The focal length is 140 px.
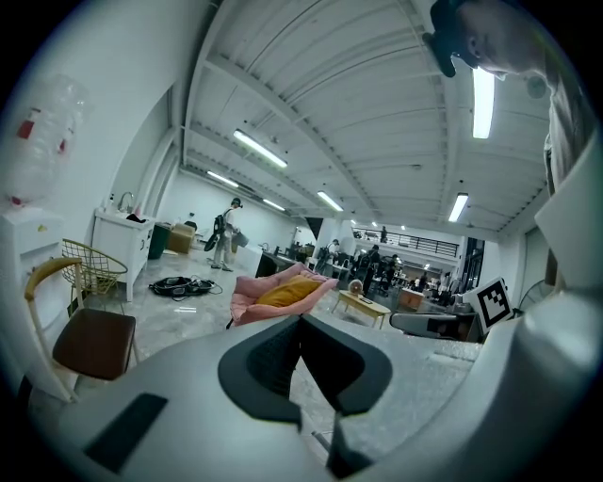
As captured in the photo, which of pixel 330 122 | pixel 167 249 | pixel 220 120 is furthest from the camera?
pixel 167 249

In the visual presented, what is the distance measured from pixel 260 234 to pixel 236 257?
1.493 metres

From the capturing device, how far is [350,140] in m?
2.060

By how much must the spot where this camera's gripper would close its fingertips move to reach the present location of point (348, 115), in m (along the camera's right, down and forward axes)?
(0.681, -1.910, 1.461)

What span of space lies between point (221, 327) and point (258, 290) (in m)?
0.598

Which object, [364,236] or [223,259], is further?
[364,236]

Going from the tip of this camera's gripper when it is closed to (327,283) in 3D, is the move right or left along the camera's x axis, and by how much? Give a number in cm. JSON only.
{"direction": "right", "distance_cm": 21.2}

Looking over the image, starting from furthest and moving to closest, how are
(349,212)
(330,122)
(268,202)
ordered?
(268,202) > (349,212) > (330,122)

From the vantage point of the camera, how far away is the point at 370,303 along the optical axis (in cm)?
228.3

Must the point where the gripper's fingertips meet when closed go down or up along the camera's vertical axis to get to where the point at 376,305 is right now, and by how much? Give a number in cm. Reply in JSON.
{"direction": "down", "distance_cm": 101.3}

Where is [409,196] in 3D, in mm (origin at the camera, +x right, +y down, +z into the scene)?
(2730, -1219, 2962)

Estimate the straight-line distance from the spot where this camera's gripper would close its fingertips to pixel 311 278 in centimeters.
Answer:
114.8

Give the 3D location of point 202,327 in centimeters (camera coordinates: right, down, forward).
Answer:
(-95.9, 80.9, 113.3)

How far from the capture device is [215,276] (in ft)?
8.480

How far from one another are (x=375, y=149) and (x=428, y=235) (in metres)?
3.872

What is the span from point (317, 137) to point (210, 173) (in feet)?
14.252

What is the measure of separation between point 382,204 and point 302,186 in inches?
103.38

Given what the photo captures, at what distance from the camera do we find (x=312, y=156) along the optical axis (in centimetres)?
280.3

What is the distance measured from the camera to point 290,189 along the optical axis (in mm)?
4976

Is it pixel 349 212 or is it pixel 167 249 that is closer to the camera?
pixel 167 249

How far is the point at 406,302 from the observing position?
333.8 cm

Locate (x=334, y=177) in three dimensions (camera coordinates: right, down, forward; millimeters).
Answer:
(886, -1710, 3361)

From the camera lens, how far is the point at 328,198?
387.4 centimetres

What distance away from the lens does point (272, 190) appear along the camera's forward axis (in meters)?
5.569

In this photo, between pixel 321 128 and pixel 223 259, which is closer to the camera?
pixel 321 128

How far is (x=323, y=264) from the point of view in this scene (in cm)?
497.6

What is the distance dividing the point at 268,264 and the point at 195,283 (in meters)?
1.375
